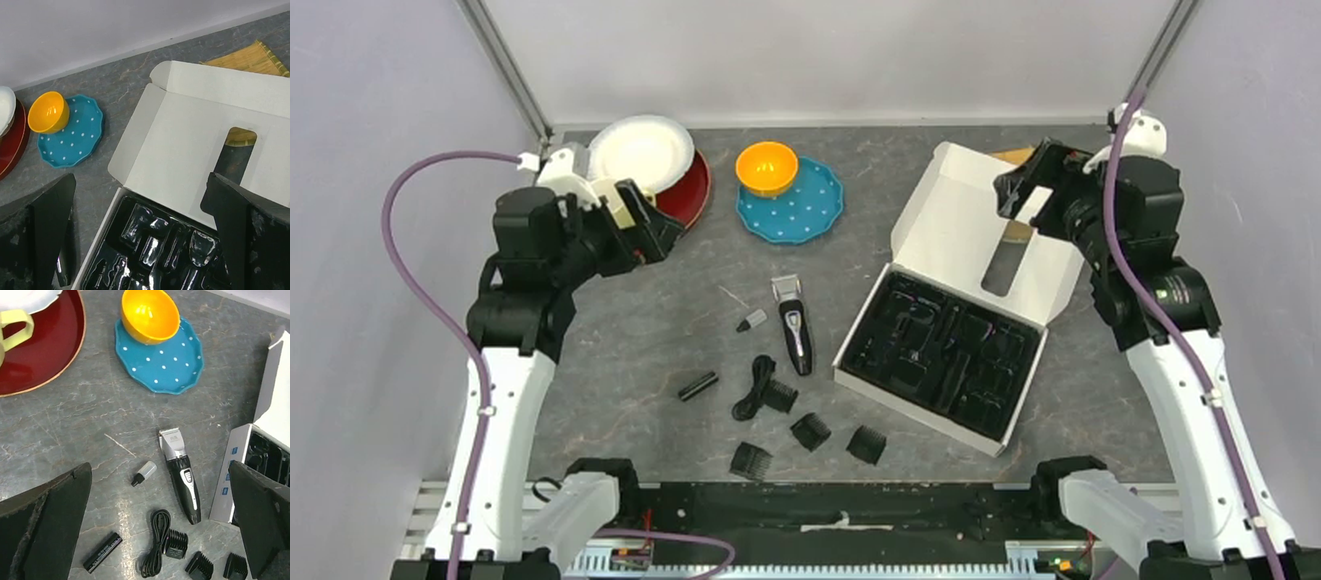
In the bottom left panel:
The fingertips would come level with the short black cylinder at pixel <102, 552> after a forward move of 1.7 cm.
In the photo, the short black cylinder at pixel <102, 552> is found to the left of the gripper.
